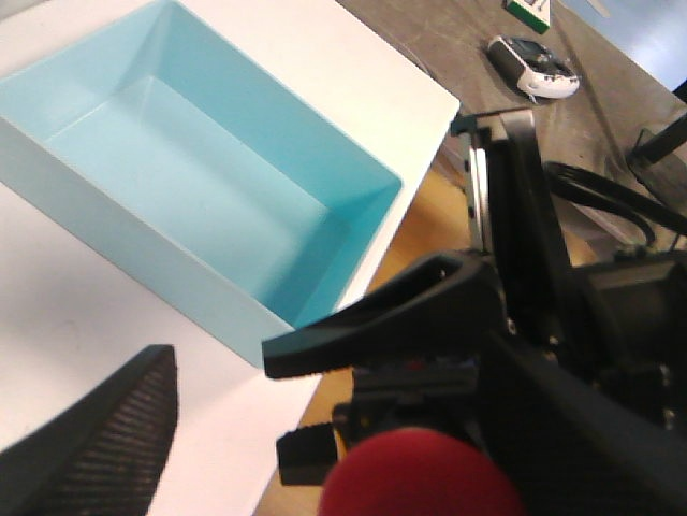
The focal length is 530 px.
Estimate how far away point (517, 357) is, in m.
0.098
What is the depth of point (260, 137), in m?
0.613
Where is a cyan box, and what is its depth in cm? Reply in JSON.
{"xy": [146, 134], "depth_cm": 56.4}
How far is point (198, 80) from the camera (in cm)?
60.0
